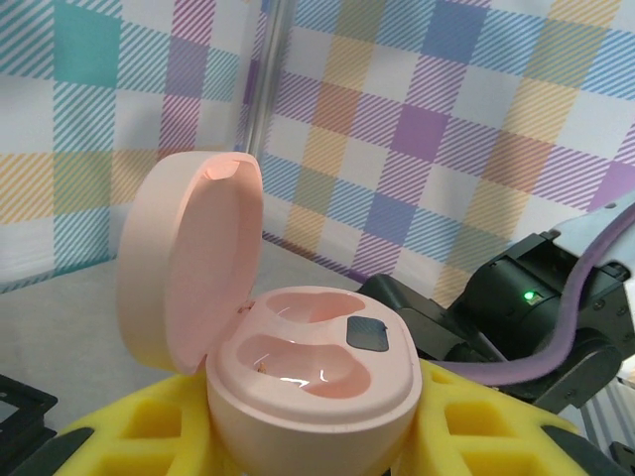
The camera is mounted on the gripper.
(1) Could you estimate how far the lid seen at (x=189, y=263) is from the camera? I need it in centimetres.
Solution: 7.8
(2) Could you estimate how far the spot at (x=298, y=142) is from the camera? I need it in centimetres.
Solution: 83.7
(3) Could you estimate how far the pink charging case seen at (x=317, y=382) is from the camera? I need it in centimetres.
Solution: 6.7
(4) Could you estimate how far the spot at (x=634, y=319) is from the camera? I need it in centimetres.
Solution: 20.4
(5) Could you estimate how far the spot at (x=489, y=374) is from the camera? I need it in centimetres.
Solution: 20.4
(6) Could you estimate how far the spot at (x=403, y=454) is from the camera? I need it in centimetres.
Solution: 6.7
